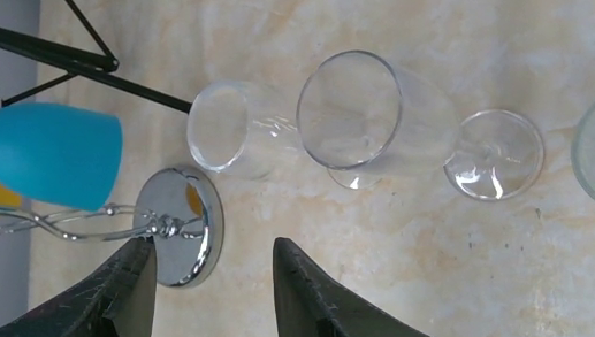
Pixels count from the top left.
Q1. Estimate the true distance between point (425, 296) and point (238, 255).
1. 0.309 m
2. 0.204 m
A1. 2.

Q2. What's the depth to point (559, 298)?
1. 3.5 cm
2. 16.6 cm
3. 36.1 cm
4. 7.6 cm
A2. 3.

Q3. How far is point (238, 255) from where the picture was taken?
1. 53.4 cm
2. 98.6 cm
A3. 1.

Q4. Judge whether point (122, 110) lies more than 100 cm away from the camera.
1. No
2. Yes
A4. 1.

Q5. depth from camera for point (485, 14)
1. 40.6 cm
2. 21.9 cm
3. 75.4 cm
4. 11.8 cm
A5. 1.

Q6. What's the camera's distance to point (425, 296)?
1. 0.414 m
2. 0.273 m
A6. 1.

